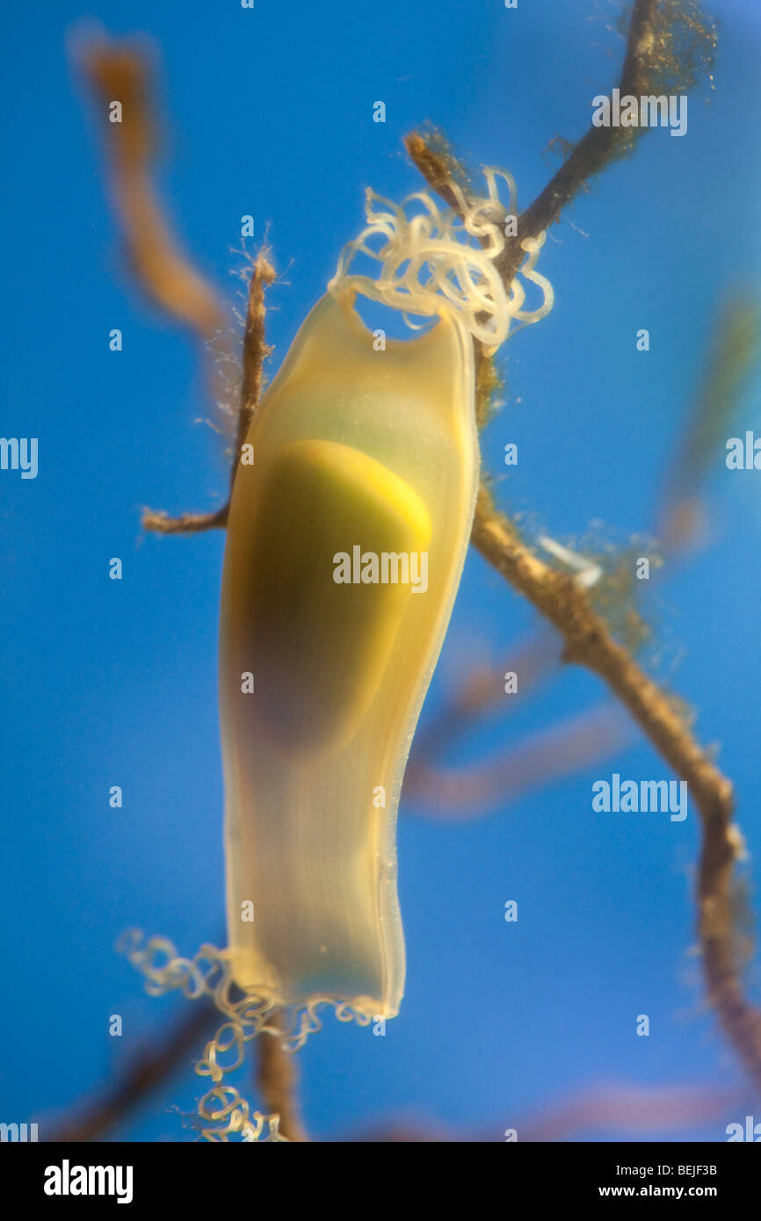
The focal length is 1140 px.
At its longest, the translucent egg capsule seen at x=337, y=644 measures roughly 52 mm.
For the translucent egg capsule seen at x=337, y=644, the width is 16 mm.
The thin twig seen at x=279, y=1080 measures 3 mm across.
